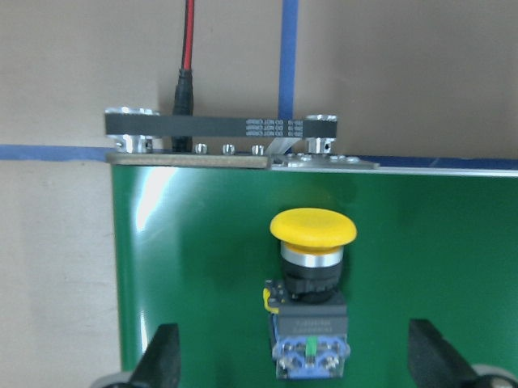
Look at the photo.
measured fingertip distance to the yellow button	4.7 cm
